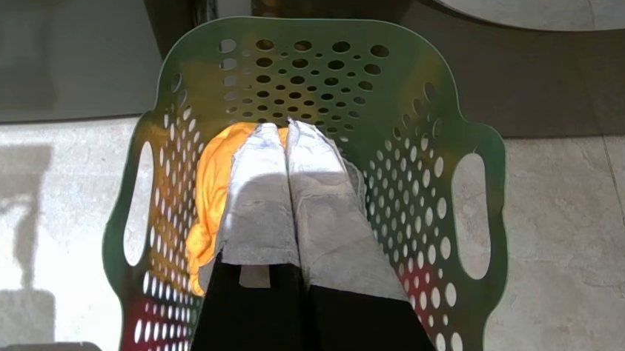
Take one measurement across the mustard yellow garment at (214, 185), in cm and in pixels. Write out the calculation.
Actual size ≈ 18.9 cm
Opposite edges: (188, 269), (234, 123)
Apparent size = √((234 - 188)² + (269 - 123)²) = 153 px
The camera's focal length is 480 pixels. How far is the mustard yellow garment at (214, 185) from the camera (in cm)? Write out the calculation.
Distance from the camera = focal length · actual size / apparent size = 480 · 18.9 / 153 = 59.3 cm
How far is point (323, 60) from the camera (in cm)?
50.5
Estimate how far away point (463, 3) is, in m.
0.431
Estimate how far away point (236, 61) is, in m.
0.510
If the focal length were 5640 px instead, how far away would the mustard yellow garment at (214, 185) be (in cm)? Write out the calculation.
Distance from the camera = focal length · actual size / apparent size = 5640 · 18.9 / 153 = 696.7 cm
